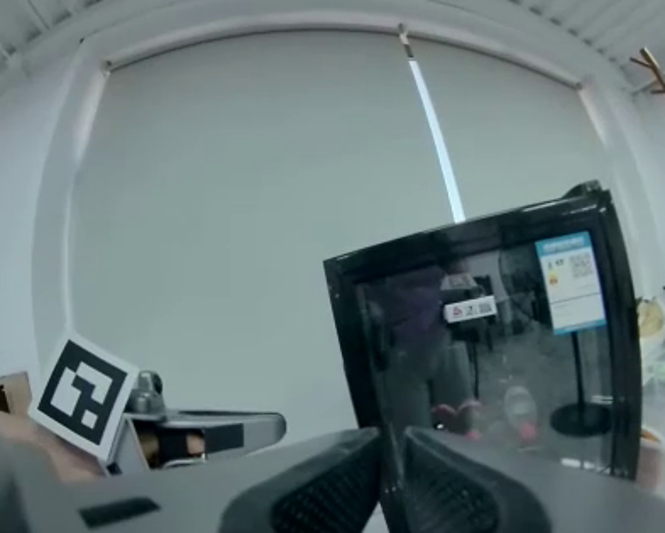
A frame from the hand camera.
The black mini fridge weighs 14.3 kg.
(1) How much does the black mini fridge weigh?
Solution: 14.3 kg
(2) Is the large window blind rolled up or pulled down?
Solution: The blind is pulled down.
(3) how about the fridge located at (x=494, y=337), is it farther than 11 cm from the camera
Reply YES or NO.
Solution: YES
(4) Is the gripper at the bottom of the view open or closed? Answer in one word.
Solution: Closed
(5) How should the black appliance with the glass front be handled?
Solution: Pull its door gently by the edge and avoid knocking the glass.
